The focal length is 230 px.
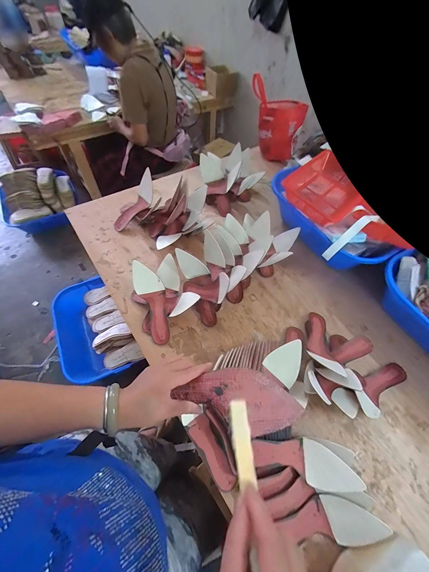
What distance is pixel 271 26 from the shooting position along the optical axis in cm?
141.7

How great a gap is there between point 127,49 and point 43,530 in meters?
1.685

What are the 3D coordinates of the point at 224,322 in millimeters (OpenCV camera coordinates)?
(34, 120, 752)

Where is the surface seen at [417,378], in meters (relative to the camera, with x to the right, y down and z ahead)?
(0.614, 0.278, 0.696)

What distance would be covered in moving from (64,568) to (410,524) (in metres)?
0.738

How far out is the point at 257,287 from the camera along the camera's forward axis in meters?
0.820

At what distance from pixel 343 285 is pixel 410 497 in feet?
1.937

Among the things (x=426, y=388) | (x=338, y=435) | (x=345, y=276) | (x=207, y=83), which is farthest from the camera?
(x=207, y=83)

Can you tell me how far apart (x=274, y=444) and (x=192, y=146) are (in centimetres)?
276.2

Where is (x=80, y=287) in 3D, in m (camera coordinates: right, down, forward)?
(-0.840, 0.007, 1.442)

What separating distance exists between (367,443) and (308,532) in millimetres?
252

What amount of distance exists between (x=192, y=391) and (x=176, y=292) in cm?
45.6

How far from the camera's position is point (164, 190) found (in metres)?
1.112

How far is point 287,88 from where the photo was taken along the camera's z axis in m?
1.371

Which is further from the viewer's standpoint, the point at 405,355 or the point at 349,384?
the point at 405,355

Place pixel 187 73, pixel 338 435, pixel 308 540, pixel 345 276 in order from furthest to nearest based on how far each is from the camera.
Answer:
pixel 187 73
pixel 345 276
pixel 338 435
pixel 308 540

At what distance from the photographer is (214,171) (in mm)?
1048

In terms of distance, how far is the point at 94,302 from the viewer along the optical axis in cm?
142.8

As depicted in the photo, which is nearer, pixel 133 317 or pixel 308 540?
pixel 308 540

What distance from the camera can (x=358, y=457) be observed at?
576 millimetres

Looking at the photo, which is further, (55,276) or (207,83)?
(207,83)

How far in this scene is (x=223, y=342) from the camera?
2.340 ft

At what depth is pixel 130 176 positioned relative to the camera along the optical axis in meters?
1.680
